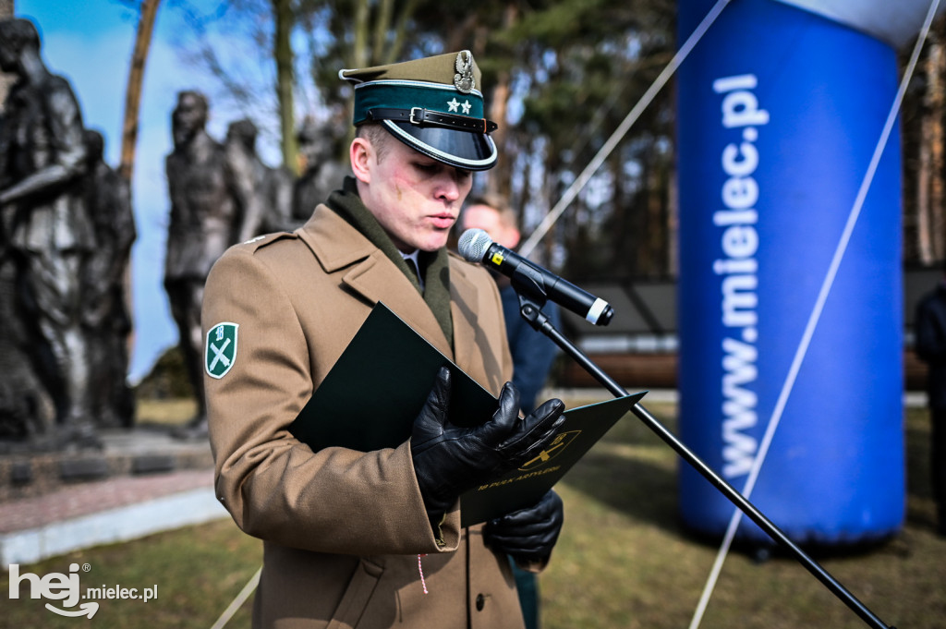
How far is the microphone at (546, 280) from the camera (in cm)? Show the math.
Edge pixels: (459, 237), (613, 316)
True size across the view ≈ 35.4 cm
Size in the image = √((613 − 459)² + (316 − 237)²) = 173 px
Focal length ≈ 720 px
Depth = focal length × true size ÷ size in the image = 720 × 35.4 ÷ 173 = 147.3 cm
